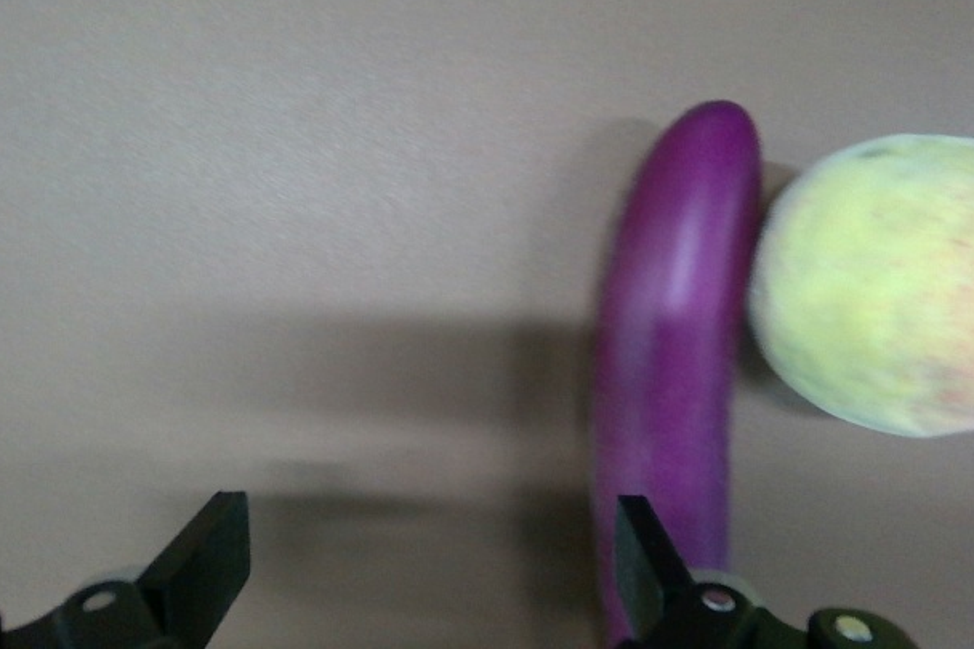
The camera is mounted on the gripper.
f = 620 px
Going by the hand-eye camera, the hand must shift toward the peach up.
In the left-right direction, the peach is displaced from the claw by 4 inches right.
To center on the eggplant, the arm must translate right.
